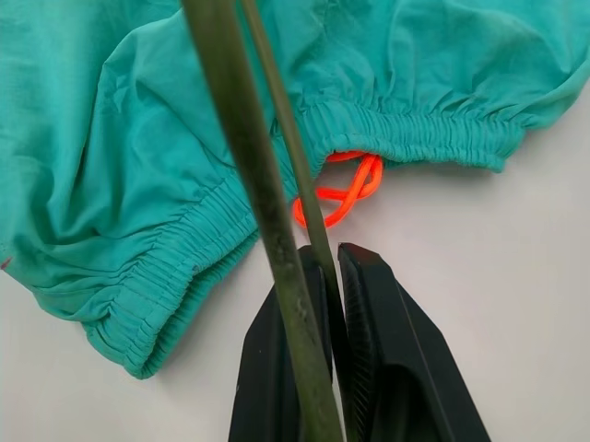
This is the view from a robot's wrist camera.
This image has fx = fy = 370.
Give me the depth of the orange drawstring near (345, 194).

~5.5 inches

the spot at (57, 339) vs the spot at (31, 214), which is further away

The spot at (57, 339)

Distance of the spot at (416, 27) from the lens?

~5.7 inches

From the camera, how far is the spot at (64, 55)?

~5.5 inches

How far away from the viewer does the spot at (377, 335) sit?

~2.5 inches

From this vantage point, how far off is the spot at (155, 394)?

~5.6 inches

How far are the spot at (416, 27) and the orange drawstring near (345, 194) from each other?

~3.0 inches

